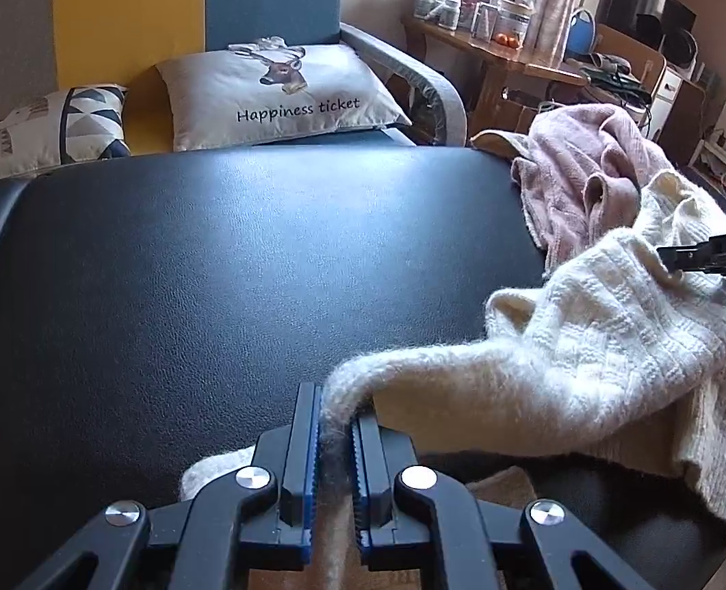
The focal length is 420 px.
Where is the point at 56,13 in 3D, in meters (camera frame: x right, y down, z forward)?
(-0.692, -0.650, 0.607)

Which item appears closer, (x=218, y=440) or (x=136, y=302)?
(x=218, y=440)

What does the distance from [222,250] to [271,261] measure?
0.042 m

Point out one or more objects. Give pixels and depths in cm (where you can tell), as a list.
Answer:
- cream sweater (600, 352)
- black table (135, 284): 27.7 cm

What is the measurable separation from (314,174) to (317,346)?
0.694 feet

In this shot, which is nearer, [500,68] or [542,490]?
[542,490]

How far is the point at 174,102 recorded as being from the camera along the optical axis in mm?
762

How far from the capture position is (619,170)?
0.415m

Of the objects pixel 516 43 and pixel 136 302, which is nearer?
pixel 136 302

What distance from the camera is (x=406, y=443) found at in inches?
3.77

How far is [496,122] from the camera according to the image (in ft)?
4.026

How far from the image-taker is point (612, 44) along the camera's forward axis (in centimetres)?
157.7

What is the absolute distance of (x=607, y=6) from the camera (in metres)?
1.577

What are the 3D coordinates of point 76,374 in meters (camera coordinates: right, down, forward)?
(-0.180, 0.052, 0.218)

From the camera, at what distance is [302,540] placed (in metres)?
0.067

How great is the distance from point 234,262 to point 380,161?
0.223 m

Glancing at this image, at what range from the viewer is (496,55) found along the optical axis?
102.8 cm

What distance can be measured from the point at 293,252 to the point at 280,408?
13.6 centimetres
